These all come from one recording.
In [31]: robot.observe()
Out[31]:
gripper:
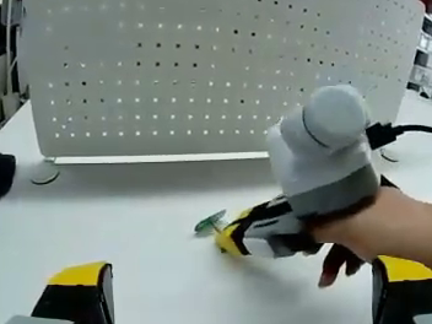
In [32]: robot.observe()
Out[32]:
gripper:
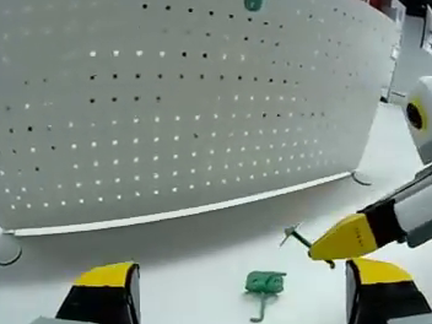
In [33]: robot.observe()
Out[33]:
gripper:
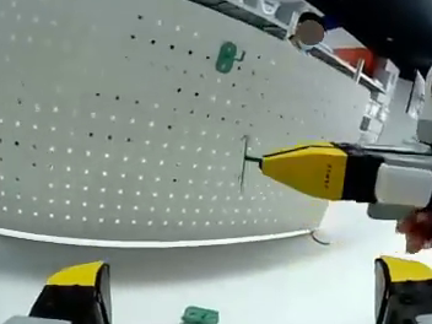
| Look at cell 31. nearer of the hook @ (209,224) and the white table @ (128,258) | white table |
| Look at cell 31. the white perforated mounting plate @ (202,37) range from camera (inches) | 12.6 |
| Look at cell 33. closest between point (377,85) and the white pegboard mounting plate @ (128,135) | white pegboard mounting plate @ (128,135) |
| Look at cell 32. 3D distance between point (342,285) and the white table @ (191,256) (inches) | 7.9 |
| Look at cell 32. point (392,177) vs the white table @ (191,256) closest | white table @ (191,256) |
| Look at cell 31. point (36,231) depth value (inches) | 9.8 |
